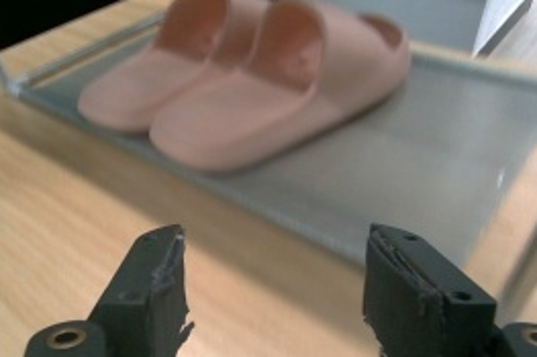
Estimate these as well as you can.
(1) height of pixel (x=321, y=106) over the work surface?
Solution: 1.0 inches.
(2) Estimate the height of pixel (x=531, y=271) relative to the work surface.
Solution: 1.9 inches.
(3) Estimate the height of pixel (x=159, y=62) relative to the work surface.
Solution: 1.2 inches.
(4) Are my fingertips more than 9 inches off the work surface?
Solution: No.
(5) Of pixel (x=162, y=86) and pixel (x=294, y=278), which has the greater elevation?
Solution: Pixel (x=162, y=86).
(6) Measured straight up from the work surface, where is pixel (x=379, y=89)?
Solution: 0.6 inches.
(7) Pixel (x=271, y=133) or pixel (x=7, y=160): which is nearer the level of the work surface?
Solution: Pixel (x=7, y=160).
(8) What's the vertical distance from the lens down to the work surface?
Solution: 8.1 inches.
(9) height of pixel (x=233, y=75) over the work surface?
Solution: 1.2 inches.
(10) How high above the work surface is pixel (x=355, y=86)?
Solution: 1.1 inches.
